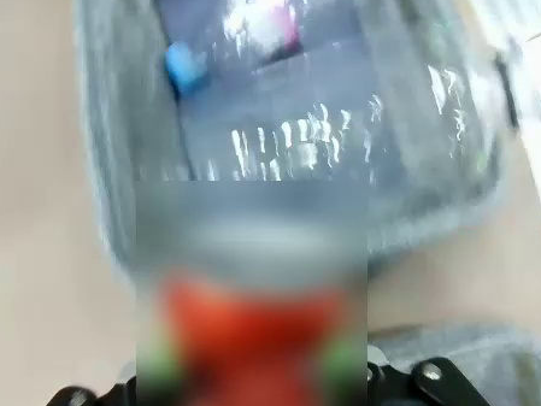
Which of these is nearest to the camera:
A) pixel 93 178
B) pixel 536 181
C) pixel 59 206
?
pixel 93 178

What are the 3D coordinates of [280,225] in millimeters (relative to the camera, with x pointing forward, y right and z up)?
(113, 3, -6)

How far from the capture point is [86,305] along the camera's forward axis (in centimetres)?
33.2

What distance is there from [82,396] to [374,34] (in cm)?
31.0

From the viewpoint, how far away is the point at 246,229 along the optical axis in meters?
0.112

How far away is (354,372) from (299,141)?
9.04 inches

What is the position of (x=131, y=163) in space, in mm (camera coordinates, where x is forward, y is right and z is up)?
(245, -80, 23)

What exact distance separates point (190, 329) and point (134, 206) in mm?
148

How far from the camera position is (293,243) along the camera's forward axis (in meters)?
0.112

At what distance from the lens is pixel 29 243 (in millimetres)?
347

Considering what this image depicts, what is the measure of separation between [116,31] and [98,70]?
39 mm

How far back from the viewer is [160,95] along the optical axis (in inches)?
11.89

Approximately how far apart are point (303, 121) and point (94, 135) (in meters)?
0.154

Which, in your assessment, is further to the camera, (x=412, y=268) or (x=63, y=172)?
(x=63, y=172)

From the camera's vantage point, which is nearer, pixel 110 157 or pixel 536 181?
pixel 110 157

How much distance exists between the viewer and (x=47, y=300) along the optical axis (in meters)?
0.339

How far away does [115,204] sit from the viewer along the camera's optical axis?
220mm

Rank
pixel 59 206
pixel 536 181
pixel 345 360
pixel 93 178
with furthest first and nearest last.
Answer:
pixel 59 206, pixel 536 181, pixel 93 178, pixel 345 360

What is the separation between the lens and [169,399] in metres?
0.095

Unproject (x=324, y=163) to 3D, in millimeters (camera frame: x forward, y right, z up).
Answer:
(308, 39, 28)

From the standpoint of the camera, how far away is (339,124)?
31.1 cm

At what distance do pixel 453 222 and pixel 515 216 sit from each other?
121 millimetres

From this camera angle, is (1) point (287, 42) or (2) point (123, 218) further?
(1) point (287, 42)
